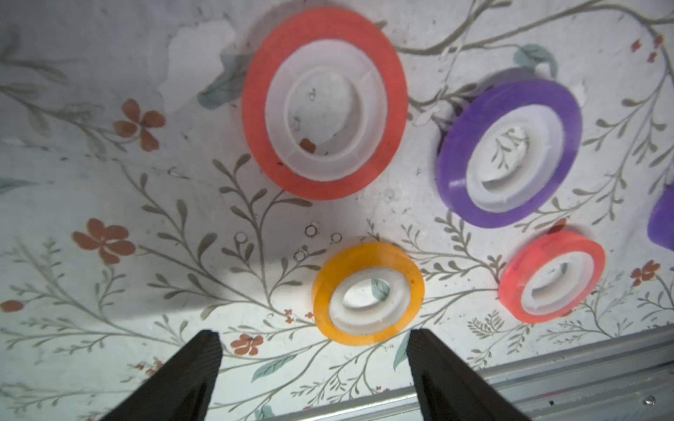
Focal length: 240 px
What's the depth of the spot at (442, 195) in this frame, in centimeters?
approximately 10.0 centimeters

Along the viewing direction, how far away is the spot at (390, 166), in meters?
approximately 0.093 meters

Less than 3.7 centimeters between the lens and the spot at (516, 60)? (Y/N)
N

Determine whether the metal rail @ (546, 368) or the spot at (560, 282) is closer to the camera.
the spot at (560, 282)

